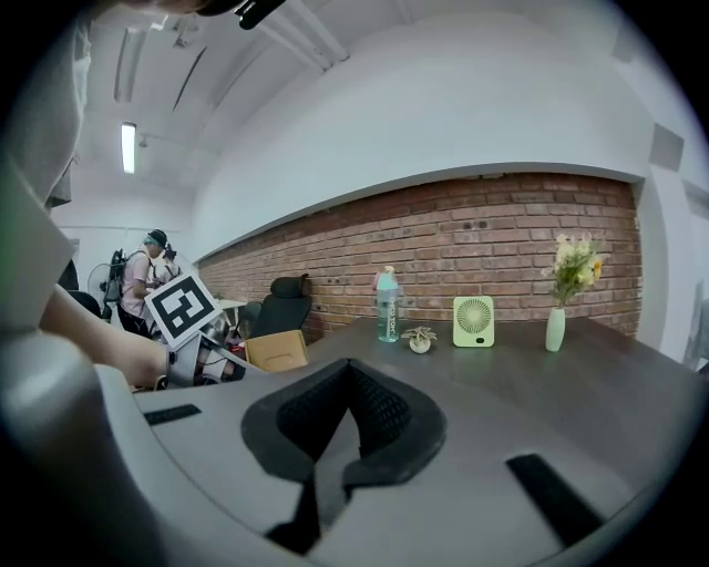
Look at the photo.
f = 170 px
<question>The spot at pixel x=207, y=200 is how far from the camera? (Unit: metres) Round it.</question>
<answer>2.05 metres</answer>
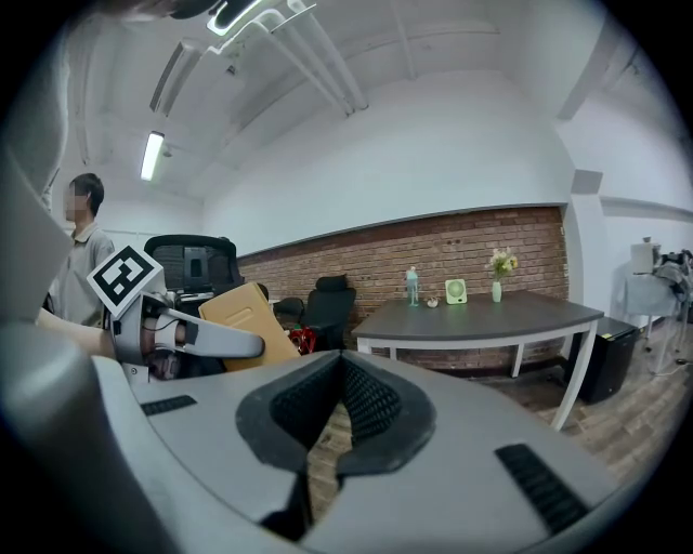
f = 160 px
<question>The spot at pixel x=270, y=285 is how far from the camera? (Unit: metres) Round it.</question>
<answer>2.11 metres</answer>
